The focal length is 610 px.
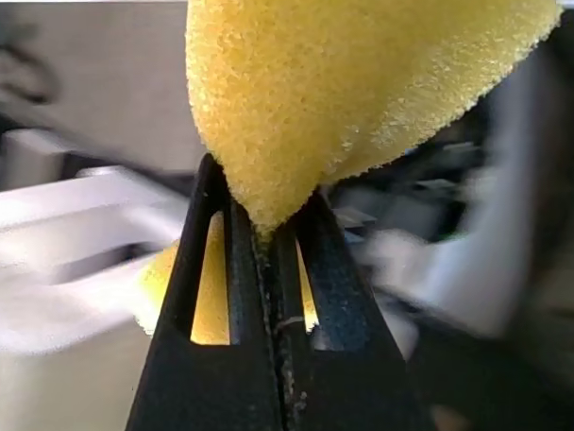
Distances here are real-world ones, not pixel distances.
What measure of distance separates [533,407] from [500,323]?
0.750m

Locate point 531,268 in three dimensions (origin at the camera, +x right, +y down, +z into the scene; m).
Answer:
(0.410, 0.089, 1.106)

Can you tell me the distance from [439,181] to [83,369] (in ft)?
3.164

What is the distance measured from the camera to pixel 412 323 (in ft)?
1.365

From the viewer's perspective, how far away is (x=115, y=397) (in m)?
0.285

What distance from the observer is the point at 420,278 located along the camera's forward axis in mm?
1170

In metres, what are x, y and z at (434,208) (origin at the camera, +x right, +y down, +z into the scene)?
(0.269, -0.015, 1.179)

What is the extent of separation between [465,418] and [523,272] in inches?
28.76

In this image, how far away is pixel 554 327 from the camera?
4.170 ft

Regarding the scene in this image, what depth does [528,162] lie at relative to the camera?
1000mm

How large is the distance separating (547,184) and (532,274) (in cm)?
16.5

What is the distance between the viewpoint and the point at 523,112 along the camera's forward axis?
3.179 feet

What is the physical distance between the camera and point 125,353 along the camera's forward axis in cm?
28.4

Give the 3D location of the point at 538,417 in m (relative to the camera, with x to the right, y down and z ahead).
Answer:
(0.152, 0.123, 0.403)

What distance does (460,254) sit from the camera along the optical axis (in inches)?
43.22

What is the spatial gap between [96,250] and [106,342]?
6.04 inches

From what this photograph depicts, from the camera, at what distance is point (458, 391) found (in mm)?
412
